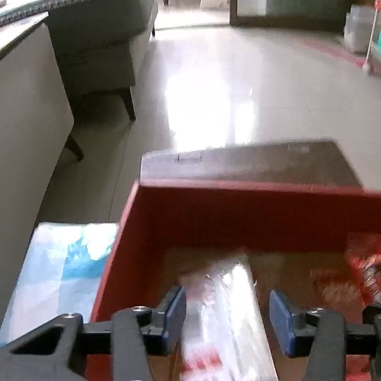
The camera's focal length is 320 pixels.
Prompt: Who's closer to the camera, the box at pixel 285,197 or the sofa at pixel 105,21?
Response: The box

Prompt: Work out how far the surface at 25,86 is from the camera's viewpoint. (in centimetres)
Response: 52.0 centimetres

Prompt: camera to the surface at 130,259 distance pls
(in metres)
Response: 0.229 metres

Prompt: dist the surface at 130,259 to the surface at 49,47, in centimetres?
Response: 58.2 centimetres

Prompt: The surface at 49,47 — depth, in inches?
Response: 23.5 inches

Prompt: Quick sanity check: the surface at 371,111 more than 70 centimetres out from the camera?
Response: Yep

